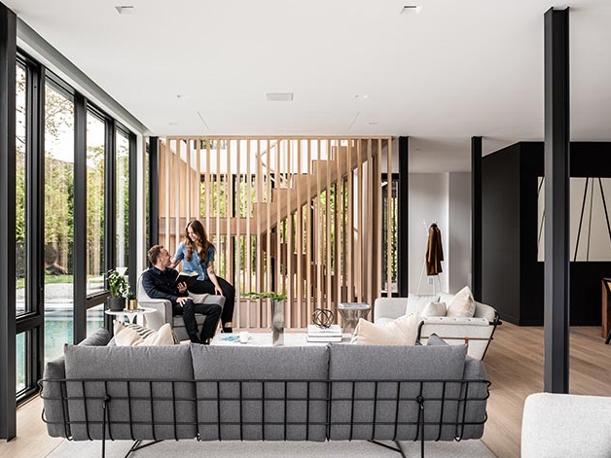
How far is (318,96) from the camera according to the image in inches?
254

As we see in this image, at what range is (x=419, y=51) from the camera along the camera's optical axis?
4.89 meters

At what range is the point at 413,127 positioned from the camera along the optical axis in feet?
27.0

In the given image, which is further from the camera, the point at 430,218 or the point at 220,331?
the point at 430,218

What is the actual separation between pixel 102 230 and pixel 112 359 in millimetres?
4061

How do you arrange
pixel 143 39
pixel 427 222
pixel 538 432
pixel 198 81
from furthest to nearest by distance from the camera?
pixel 427 222 > pixel 198 81 > pixel 143 39 > pixel 538 432

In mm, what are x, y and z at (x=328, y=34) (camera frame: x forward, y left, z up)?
(4500, -155, 1324)

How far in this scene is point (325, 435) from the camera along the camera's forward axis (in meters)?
3.32

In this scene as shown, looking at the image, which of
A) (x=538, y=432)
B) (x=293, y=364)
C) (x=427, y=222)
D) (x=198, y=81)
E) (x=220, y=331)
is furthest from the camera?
(x=427, y=222)

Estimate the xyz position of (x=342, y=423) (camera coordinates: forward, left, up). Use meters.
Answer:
(3.30, -0.18, -0.96)

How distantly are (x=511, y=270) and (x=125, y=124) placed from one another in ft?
19.3

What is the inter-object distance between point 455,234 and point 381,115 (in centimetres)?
715

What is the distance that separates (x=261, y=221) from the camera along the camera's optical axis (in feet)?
29.2

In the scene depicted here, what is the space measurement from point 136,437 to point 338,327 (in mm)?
3117

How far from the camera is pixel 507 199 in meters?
10.1

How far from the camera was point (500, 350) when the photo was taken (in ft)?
24.4

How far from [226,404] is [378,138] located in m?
6.09

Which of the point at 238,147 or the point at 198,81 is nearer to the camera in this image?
the point at 198,81

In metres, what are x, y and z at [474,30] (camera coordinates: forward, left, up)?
(4.43, -1.12, 1.32)

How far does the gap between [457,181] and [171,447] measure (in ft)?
36.6

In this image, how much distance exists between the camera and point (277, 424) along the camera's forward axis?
3281 millimetres

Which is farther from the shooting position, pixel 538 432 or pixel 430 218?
pixel 430 218

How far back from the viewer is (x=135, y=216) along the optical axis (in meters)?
8.56
